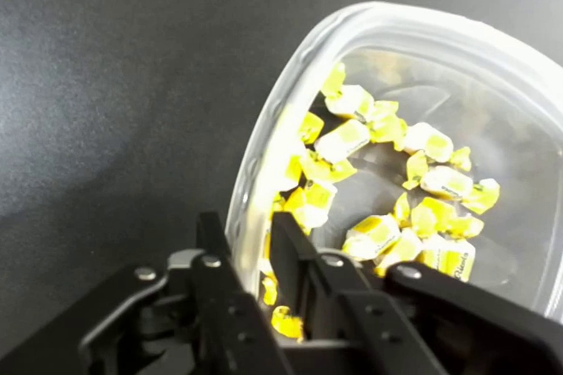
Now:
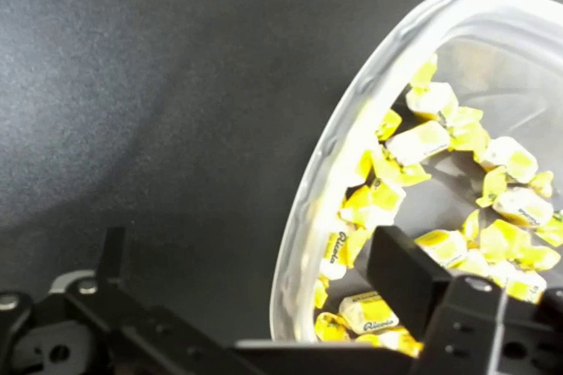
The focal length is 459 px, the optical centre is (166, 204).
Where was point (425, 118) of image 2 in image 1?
[346, 118]
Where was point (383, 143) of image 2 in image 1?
[310, 146]
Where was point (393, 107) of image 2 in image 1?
[313, 112]
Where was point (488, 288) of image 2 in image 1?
on the gripper
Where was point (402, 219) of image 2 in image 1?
[338, 211]
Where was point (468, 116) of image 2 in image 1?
[385, 109]
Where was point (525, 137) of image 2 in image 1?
[440, 119]
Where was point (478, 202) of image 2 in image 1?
[404, 185]
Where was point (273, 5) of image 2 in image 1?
[194, 34]
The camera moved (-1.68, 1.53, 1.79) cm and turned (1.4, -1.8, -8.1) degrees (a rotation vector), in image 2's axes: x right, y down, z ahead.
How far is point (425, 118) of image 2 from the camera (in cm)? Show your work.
Match in image 1: (346, 118)
Lens distortion: small
With the camera's turn undone = (346, 118) rotated by (-1.4, 1.8, 8.1) degrees = (372, 156)
Disparity in x = 372 − 425 = -53 px
Pixels from centre = 372 − 166 = 206 px
Depth = (focal length × move right − pixels from centre × move ahead) ÷ disparity = (459 × (-1.68) − 206 × 1.79) ÷ (-53) = (-771.12 − 368.74) ÷ (-53) = -1139.86 ÷ (-53) = 21.5 cm
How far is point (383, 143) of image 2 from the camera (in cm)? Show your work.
Match in image 1: (310, 146)
Lens distortion: small
With the camera's turn undone = (310, 146) rotated by (-1.4, 1.8, 8.1) degrees = (332, 179)
Disparity in x = 332 − 383 = -51 px
Pixels from centre = 332 − 166 = 166 px
Depth = (focal length × move right − pixels from centre × move ahead) ÷ disparity = (459 × (-1.68) − 166 × 1.79) ÷ (-51) = (-771.12 − 297.14) ÷ (-51) = -1068.26 ÷ (-51) = 20.9 cm
